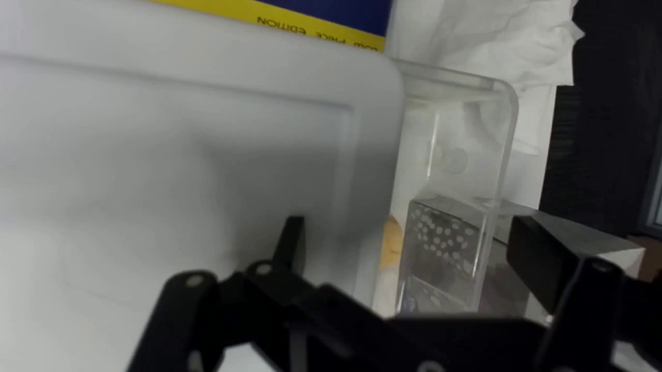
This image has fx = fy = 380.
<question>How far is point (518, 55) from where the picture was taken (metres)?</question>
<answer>0.258 metres</answer>
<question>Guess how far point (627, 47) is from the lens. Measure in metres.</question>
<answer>1.520 metres</answer>
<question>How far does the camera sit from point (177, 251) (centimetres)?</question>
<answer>13.9 centimetres</answer>
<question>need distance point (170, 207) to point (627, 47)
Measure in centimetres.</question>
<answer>193.6 centimetres</answer>
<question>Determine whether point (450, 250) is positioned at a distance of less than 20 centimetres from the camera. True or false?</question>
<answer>false</answer>
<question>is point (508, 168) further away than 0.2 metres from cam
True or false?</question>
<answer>true</answer>
